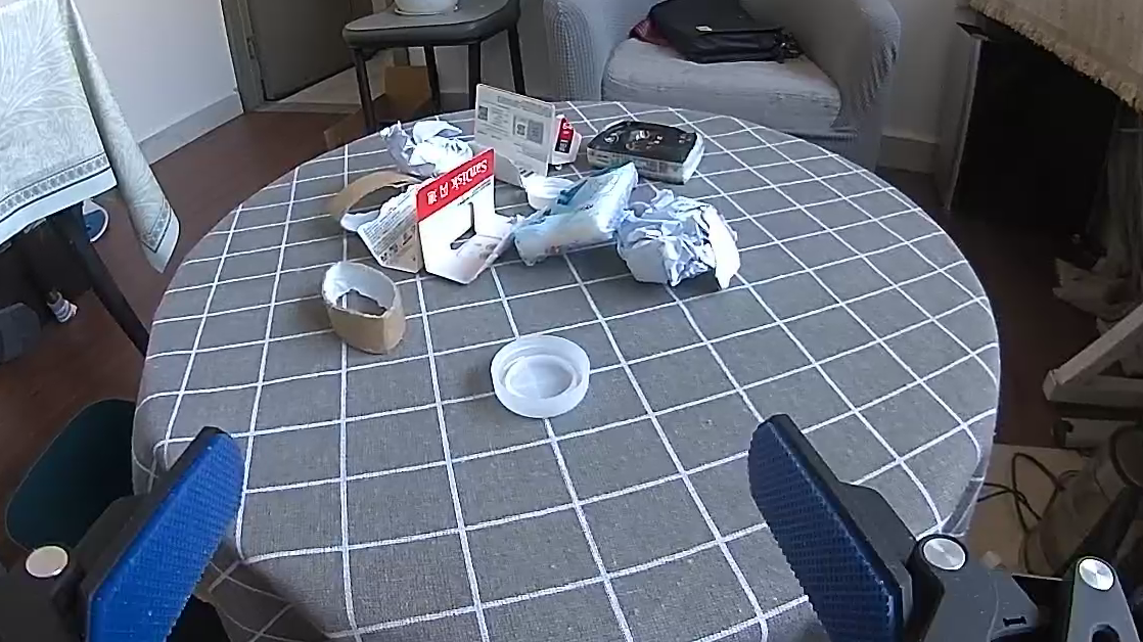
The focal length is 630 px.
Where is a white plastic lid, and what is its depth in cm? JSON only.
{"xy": [544, 373], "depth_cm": 26.1}
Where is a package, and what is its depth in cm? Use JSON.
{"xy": [584, 216], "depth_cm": 30.7}
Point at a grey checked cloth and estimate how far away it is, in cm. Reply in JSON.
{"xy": [442, 566], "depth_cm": 18.5}
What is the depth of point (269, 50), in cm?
252.8
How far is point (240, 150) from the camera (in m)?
2.11
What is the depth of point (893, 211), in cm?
35.6
